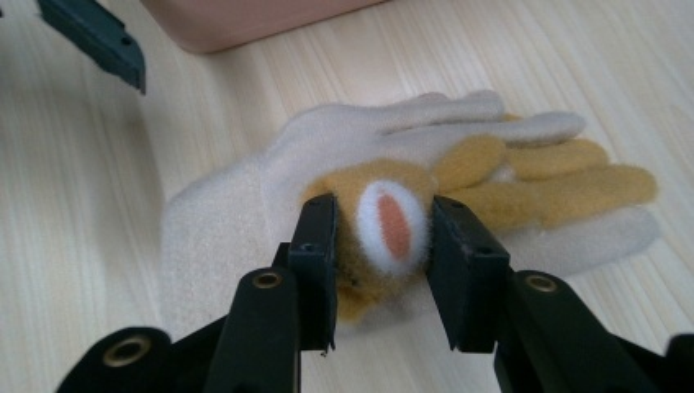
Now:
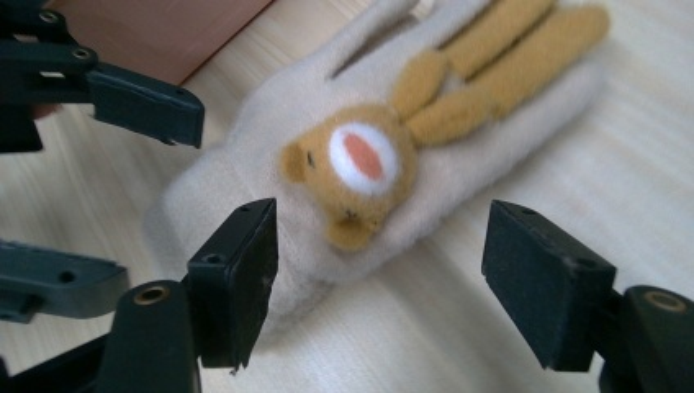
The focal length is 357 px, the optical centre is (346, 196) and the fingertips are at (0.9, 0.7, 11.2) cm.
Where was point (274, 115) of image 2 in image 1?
[313, 145]
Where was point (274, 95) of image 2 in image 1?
[320, 124]
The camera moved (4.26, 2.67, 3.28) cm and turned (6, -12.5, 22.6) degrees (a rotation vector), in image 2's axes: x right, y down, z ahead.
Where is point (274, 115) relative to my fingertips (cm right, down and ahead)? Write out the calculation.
Same point in image 1: (313, 145)
Lens distortion: small
With the camera's turn undone = (313, 145) rotated by (-6, 12.5, -22.6) degrees = (380, 183)
Disparity in x = 380 - 274 = 106 px
Pixels from centre = 380 - 346 = 34 px
Depth = (focal length * move right - pixels from centre * move ahead) / disparity = (357 * 4.26 - 34 * 3.28) / 106 = (1520.82 - 111.52) / 106 = 1409.3 / 106 = 13.3 cm
Right of the camera = (x - centre x) * depth / focal length = (274 - 346) * 13.3 / 357 = -2.7 cm
Down from the camera = (y - centre y) * depth / focal length = (115 - 196) * 13.3 / 357 = -3.0 cm
From the fingertips = (right, down, depth) - fingertips = (-2.7, -3.0, 13.3) - (0.9, 0.7, 11.2) = (-3.6, -3.7, 2.1) cm
Would the fingertips close on that exact spot? no
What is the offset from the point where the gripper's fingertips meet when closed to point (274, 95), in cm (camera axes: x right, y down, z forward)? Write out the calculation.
Same point in image 1: (320, 124)
Lens distortion: small
With the camera's turn undone = (320, 124) rotated by (-6, 12.5, -22.6) degrees = (378, 162)
Disparity in x = 378 - 274 = 104 px
Pixels from centre = 378 - 346 = 32 px
Depth = (focal length * move right - pixels from centre * move ahead) / disparity = (357 * 4.26 - 32 * 3.28) / 104 = (1520.82 - 104.96) / 104 = 1415.86 / 104 = 13.6 cm
Right of the camera = (x - centre x) * depth / focal length = (274 - 346) * 13.6 / 357 = -2.7 cm
Down from the camera = (y - centre y) * depth / focal length = (95 - 196) * 13.6 / 357 = -3.8 cm
From the fingertips = (right, down, depth) - fingertips = (-2.7, -3.8, 13.6) - (0.9, 0.7, 11.2) = (-3.6, -4.5, 2.4) cm
Would the fingertips close on that exact spot? no
